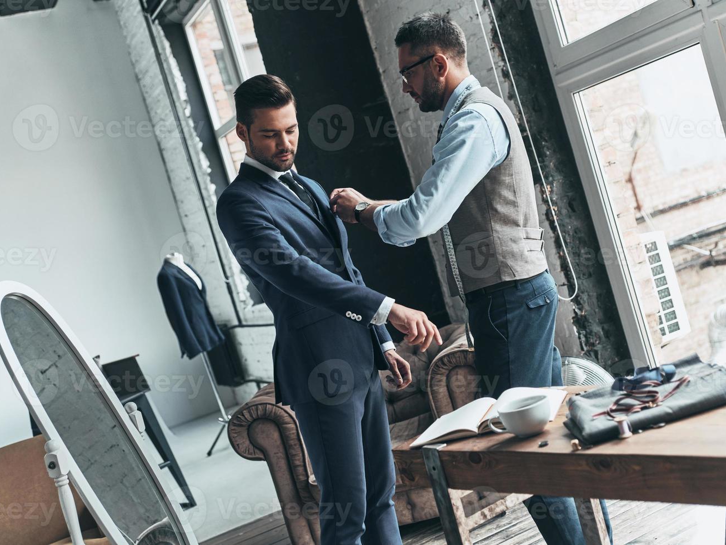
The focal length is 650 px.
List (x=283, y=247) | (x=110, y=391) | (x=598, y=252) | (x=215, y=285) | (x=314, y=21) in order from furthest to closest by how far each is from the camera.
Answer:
(x=215, y=285) → (x=314, y=21) → (x=598, y=252) → (x=110, y=391) → (x=283, y=247)

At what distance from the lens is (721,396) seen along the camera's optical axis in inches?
40.5

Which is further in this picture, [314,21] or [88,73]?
[88,73]

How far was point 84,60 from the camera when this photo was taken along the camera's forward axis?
6.45 m

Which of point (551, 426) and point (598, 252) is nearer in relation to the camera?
point (551, 426)

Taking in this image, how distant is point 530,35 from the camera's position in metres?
2.75

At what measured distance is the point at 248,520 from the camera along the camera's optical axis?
3373mm

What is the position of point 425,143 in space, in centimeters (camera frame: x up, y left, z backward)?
(69, -33, -345)

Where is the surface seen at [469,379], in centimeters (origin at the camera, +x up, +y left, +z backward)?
(-42, -42, -253)

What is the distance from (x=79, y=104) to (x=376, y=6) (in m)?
4.09

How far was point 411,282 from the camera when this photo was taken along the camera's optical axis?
3560mm

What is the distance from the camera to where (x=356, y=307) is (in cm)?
158

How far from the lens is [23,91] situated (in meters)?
6.14

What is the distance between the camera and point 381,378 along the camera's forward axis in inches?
115

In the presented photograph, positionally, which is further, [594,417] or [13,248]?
[13,248]

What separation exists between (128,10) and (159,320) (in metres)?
3.09

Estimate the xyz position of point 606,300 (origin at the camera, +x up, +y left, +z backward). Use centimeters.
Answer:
(-12, -105, -277)

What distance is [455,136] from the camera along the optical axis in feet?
5.27

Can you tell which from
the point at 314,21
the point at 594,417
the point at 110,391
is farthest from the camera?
the point at 314,21

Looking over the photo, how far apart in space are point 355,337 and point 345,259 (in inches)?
8.9

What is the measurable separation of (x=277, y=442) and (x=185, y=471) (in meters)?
2.56

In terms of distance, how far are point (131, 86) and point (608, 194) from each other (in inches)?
215

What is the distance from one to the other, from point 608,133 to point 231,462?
352cm
